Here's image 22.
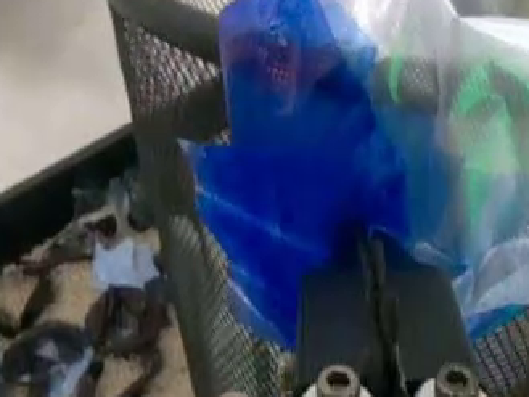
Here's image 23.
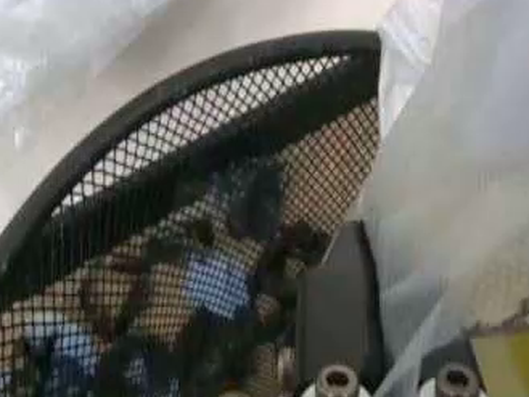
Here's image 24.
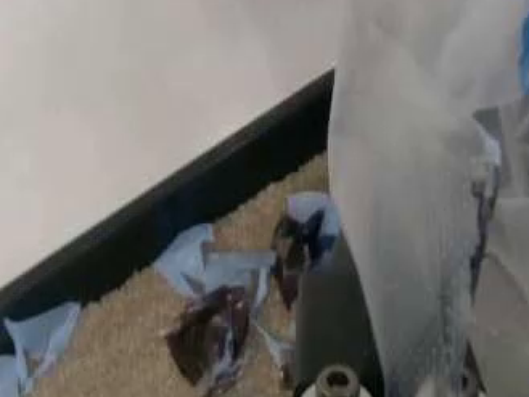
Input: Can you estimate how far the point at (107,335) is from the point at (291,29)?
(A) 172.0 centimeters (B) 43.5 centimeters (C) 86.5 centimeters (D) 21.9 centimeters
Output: (D) 21.9 centimeters
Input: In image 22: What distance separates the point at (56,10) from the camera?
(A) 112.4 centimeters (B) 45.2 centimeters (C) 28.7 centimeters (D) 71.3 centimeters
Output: (B) 45.2 centimeters
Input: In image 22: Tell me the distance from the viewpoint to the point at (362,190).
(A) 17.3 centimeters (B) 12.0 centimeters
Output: (B) 12.0 centimeters
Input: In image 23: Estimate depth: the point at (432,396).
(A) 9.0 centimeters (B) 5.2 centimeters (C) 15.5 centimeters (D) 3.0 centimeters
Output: (A) 9.0 centimeters
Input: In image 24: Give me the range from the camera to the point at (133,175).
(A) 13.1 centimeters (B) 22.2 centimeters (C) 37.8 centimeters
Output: (C) 37.8 centimeters
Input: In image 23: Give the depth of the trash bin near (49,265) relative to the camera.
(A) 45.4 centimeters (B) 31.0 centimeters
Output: (A) 45.4 centimeters
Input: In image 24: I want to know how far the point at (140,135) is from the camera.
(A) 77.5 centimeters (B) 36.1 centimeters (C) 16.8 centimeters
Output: (B) 36.1 centimeters
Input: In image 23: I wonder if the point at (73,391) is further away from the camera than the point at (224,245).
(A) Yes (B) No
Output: (B) No
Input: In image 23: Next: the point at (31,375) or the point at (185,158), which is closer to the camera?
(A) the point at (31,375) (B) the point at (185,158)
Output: (A) the point at (31,375)
